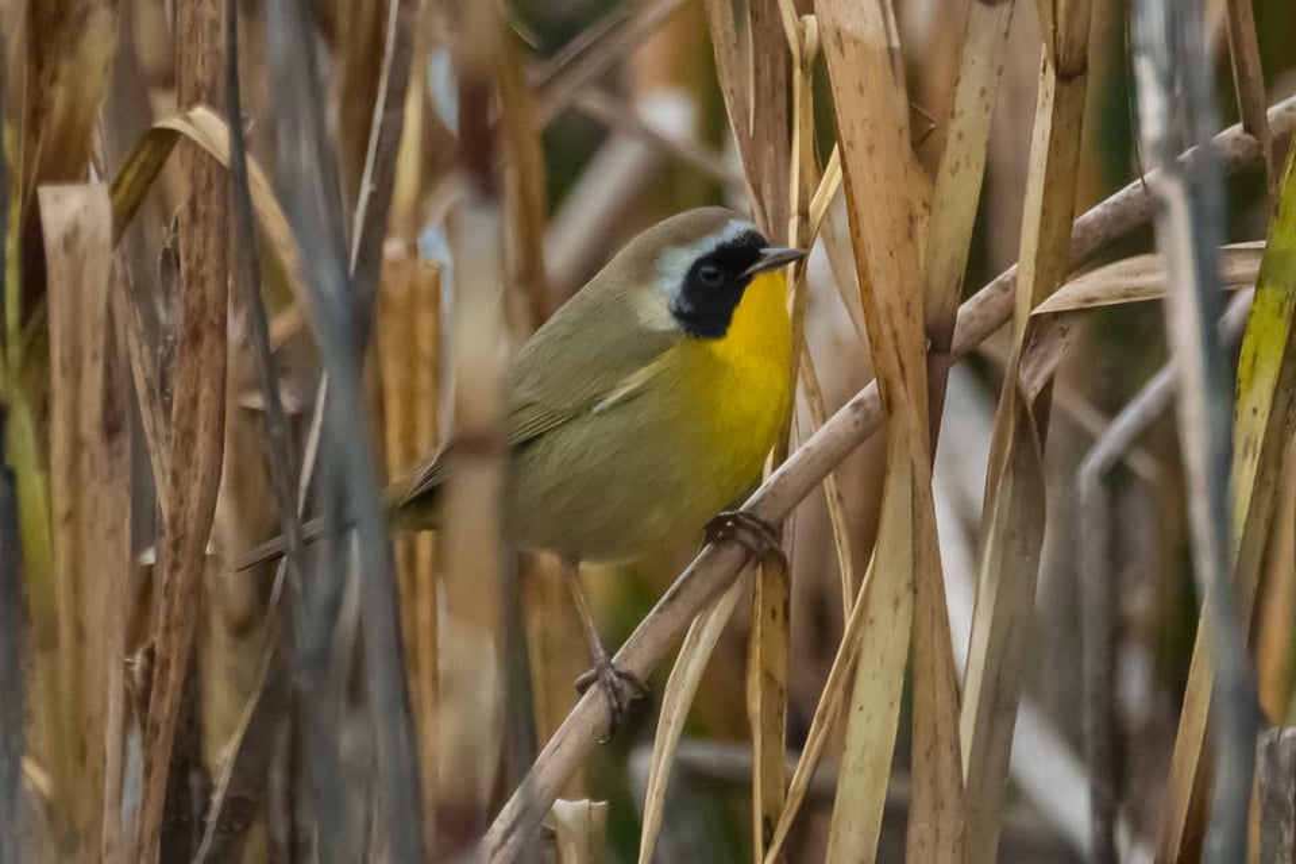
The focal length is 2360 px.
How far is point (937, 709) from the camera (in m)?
0.34
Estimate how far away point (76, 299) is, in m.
0.35
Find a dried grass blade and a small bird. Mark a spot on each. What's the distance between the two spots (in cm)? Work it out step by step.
Dried grass blade: at (402, 451), depth ≈ 43.2 cm
Small bird: at (636, 409), depth ≈ 46.3 cm
Gap across the image ≈ 4.3 cm
Depth gap = 46.3 − 43.2 = 3.1 cm
Total distance = √(gap across the image² + depth gap²) = √(4.3² + 3.1²) = 5.3 cm
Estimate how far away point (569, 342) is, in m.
0.48
